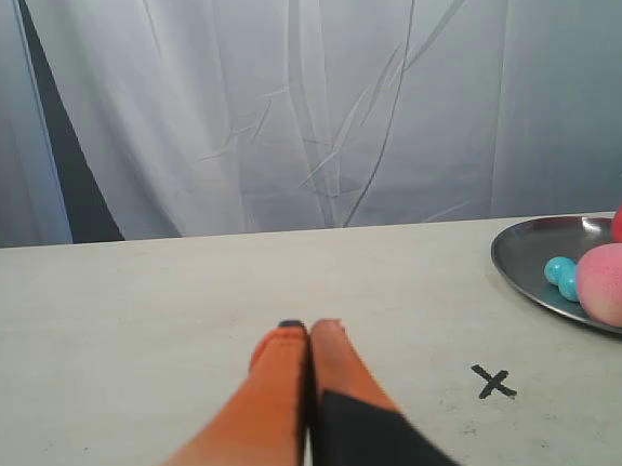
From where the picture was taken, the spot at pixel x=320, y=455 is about 8.6 cm away.
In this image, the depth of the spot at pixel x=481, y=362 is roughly 45.9 cm.
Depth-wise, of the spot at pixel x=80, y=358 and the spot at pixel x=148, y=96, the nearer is the spot at pixel x=80, y=358.
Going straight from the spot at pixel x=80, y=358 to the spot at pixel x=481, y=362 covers 35.0 cm.
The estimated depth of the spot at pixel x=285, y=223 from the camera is 87.9 cm.
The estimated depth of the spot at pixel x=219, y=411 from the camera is 41.5 cm.
